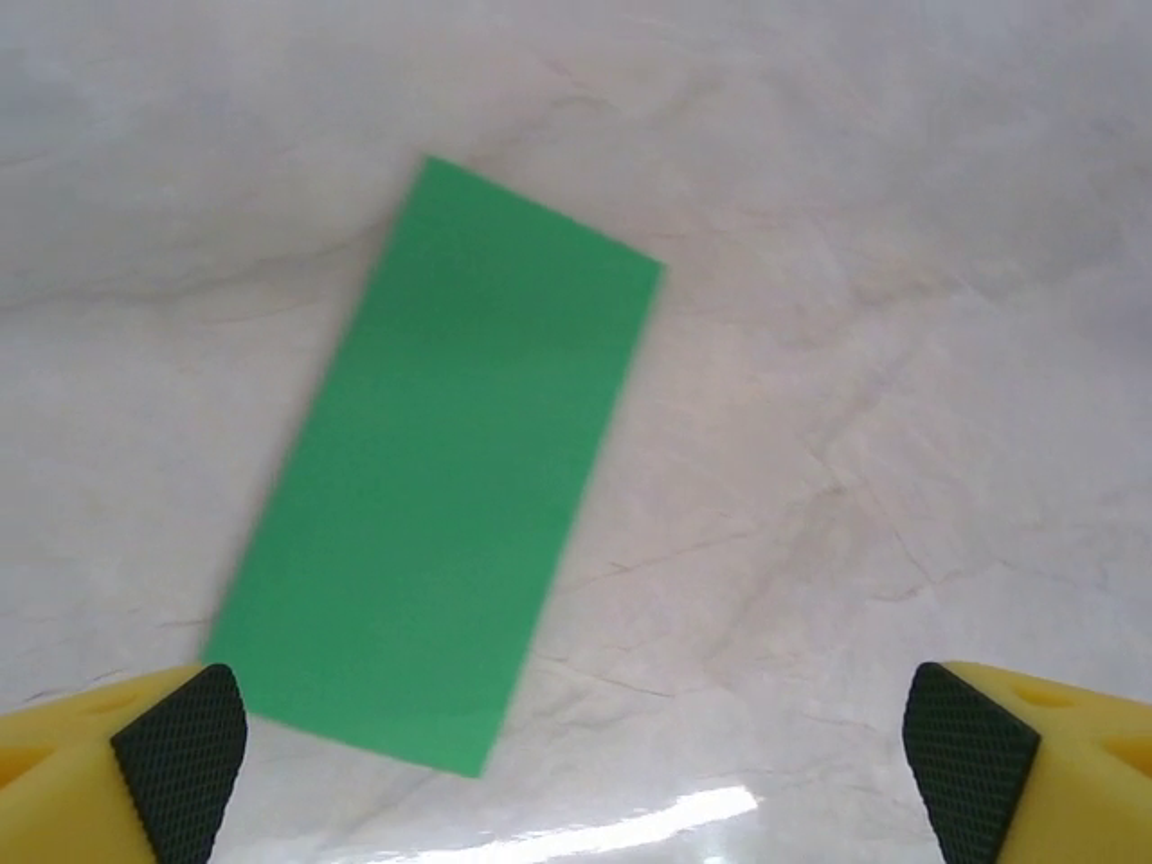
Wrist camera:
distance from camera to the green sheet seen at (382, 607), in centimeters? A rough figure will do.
I'd say 24 centimeters.
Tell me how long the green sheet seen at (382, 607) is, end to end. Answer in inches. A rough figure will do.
Somewhere around 8 inches.
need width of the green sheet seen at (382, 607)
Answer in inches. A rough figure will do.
Maybe 4 inches.
